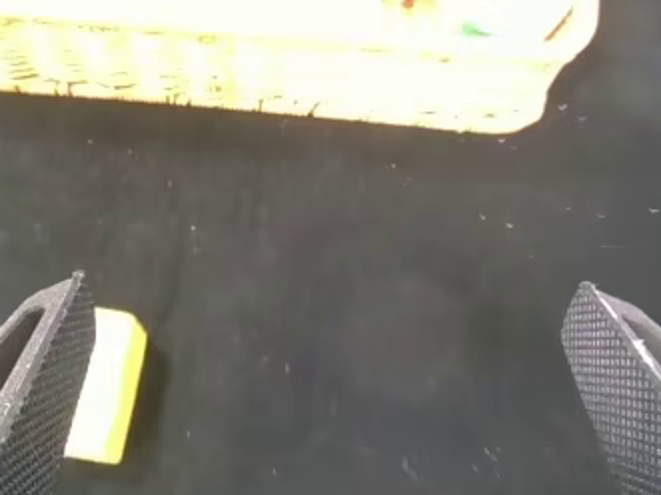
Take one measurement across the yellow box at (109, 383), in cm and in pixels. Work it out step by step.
Real size ≈ 7.0 cm
Opposite edges: (93, 462), (124, 312)
Size in the image = √((124 − 93)² + (462 − 312)²) = 153 px
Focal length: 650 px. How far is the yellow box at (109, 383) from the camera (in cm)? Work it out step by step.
Depth = focal length × real size ÷ size in the image = 650 × 7.0 ÷ 153 = 29.7 cm
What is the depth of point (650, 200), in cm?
35.1
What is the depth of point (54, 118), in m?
0.366
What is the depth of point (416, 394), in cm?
32.2
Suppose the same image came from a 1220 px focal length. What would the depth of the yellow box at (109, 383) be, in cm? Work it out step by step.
Depth = focal length × real size ÷ size in the image = 1220 × 7.0 ÷ 153 = 55.8 cm
